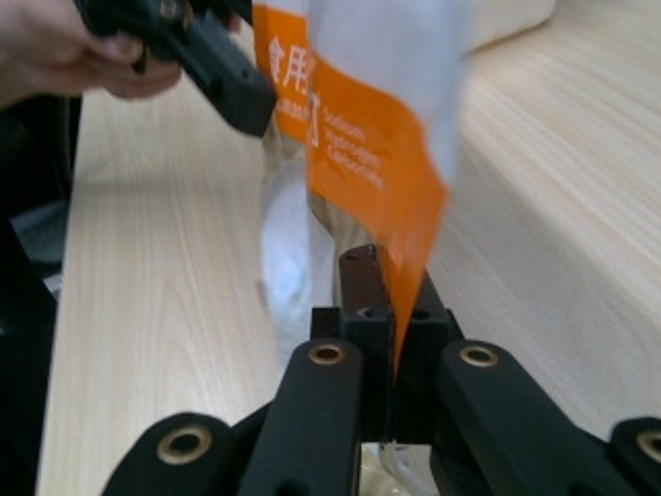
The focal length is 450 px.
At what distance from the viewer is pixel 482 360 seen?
0.232 feet

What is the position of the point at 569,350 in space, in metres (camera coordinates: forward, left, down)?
(0.182, -0.097, 0.042)

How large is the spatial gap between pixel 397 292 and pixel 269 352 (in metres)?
0.144

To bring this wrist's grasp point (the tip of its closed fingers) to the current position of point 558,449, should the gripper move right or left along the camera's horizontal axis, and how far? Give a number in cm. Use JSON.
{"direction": "right", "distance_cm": 1.7}

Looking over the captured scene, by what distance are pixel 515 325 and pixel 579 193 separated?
89 mm

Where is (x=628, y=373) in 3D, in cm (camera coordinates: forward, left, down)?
(17.1, -11.5, 4.8)

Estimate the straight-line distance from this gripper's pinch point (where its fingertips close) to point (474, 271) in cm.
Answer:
12.2

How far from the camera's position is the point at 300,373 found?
6.6 centimetres

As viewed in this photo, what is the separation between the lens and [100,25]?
169mm

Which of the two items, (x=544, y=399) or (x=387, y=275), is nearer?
(x=544, y=399)

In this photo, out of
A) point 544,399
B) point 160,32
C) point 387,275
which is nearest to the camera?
point 544,399

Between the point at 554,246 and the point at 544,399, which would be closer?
the point at 544,399

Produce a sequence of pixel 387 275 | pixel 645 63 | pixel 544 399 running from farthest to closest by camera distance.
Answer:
pixel 645 63
pixel 387 275
pixel 544 399

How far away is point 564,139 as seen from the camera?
0.861ft

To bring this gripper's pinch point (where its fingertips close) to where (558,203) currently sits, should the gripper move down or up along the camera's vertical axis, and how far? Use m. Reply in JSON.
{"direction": "up", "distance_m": 0.030}

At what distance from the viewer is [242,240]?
272 mm

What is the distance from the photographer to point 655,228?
20.9 centimetres

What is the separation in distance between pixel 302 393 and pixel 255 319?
6.82 inches

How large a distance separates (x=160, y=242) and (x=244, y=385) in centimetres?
12.8

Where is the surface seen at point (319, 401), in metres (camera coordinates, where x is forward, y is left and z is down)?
(0.060, 0.002, 0.021)

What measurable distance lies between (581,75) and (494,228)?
151mm

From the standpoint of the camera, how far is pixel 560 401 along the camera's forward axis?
170mm

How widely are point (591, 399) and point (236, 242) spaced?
19.7cm

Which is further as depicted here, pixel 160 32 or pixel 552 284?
pixel 552 284

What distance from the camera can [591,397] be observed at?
0.552 ft

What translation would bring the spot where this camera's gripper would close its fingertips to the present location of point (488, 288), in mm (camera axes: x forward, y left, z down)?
(98, -65, 12)

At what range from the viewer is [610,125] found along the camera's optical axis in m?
0.261
